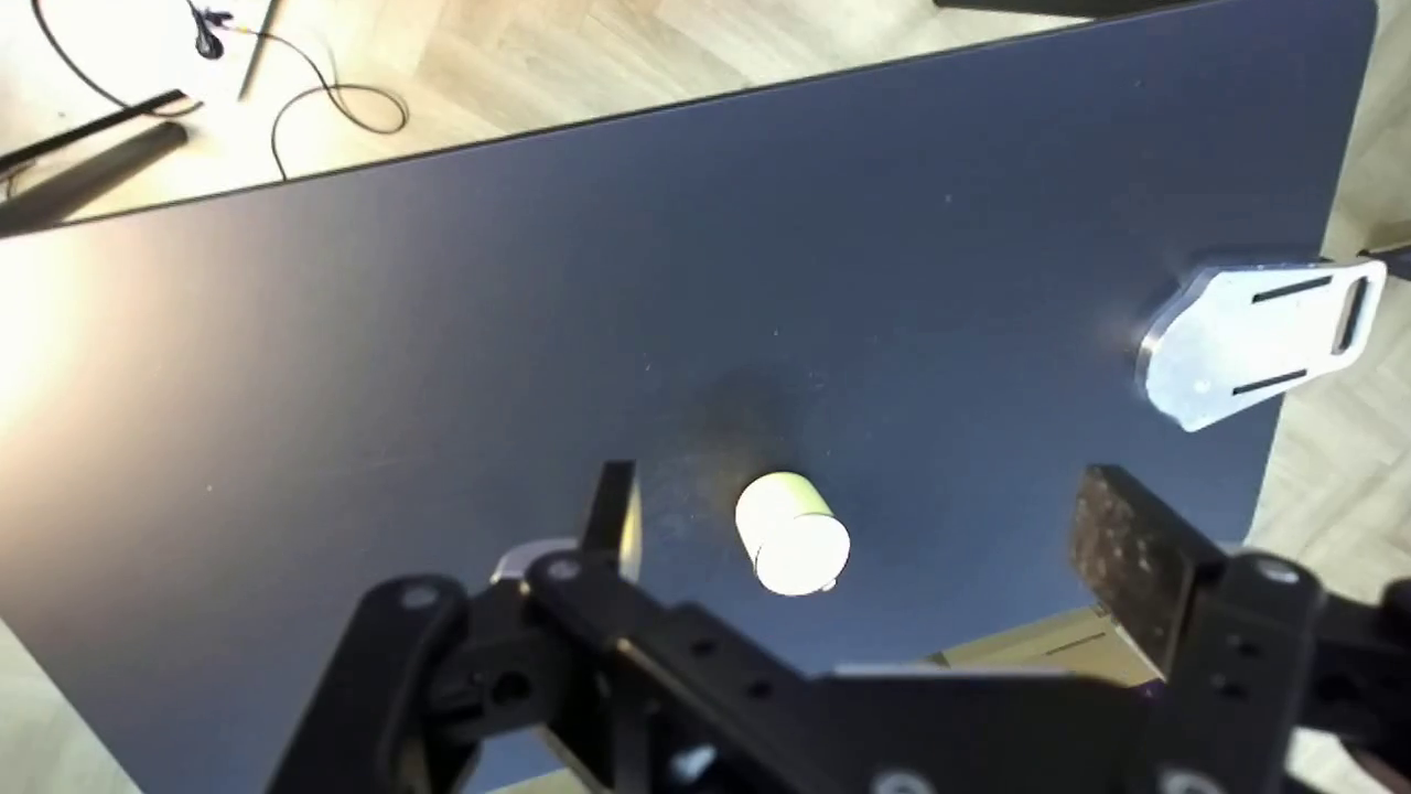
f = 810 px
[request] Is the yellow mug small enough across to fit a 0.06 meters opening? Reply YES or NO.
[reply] NO
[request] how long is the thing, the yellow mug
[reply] 0.122 meters
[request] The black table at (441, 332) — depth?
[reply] 0.658 meters
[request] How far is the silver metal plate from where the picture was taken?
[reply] 0.873 meters
